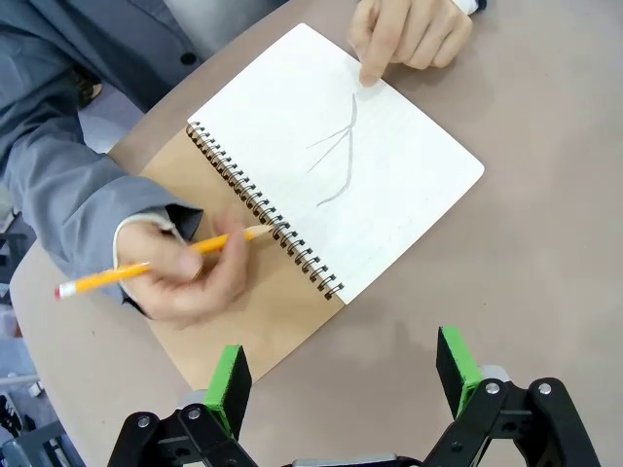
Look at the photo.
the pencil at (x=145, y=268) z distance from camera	0.208 meters.
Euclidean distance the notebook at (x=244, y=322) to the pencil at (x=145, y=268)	0.086 meters.
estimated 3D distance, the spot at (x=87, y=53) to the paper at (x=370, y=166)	0.292 meters.
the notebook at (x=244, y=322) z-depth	0.256 meters.
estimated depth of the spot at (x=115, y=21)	0.256 meters.
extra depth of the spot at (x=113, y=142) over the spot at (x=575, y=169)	1.221 meters.
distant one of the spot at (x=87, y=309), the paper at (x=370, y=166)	The spot at (x=87, y=309).
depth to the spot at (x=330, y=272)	0.247 meters.
